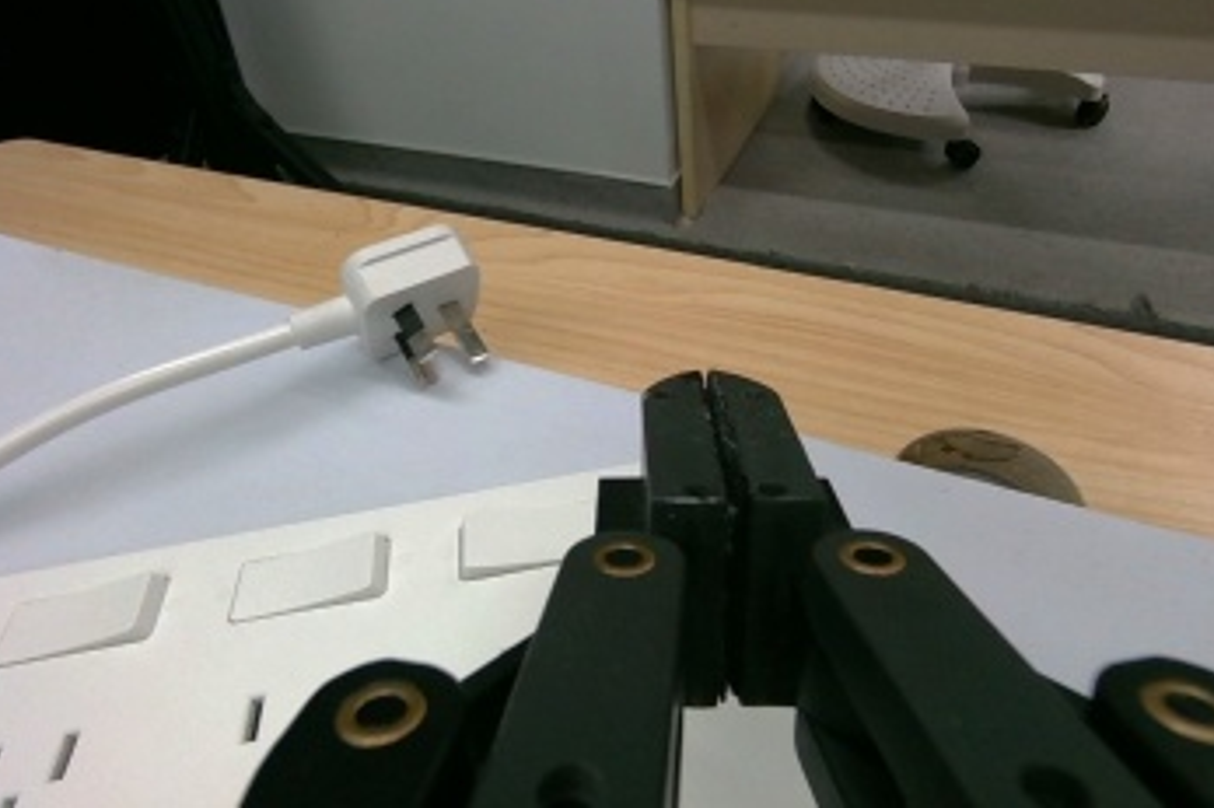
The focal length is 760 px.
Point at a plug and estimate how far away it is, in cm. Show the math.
Location: (411, 278)
Edge pixels: (358, 328), (477, 289)
Apparent size = sqrt((477 - 358)^2 + (328 - 289)^2) = 125 px
Actual size ≈ 3.5 cm
Depth = focal length * actual size / apparent size = 760 * 3.5 / 125 = 21.3 cm
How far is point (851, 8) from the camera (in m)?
1.072
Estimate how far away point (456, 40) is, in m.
1.331
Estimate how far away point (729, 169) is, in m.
1.562
